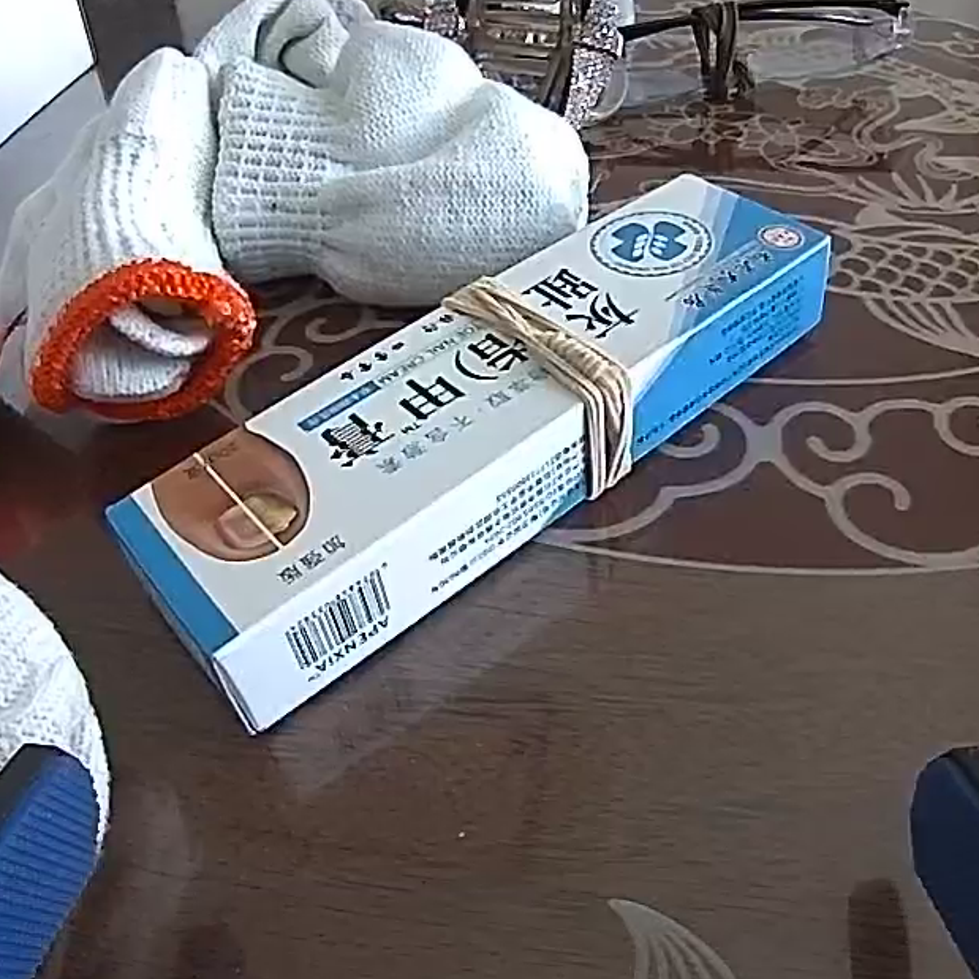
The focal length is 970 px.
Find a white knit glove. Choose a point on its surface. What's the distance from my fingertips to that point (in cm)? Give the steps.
Where the fingertips would meet: at (494, 728), depth ≈ 13.1 cm
White knit glove: at (404, 174), depth ≈ 19.4 cm
Ahead = object depth - fingertip depth = 19.4 - 13.1 = 6.3 cm
Right of the fingertips ≈ -1.9 cm
Down from the fingertips ≈ -9.7 cm
Straight-line distance = √(ahead² + right² + down²) = √(6.3² + (-1.9)² + (-9.7)²) = 11.7 cm
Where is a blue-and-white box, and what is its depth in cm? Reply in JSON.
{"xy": [315, 530], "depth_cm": 13.8}
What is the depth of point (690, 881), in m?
0.118
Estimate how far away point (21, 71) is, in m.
0.338
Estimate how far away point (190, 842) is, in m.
0.128
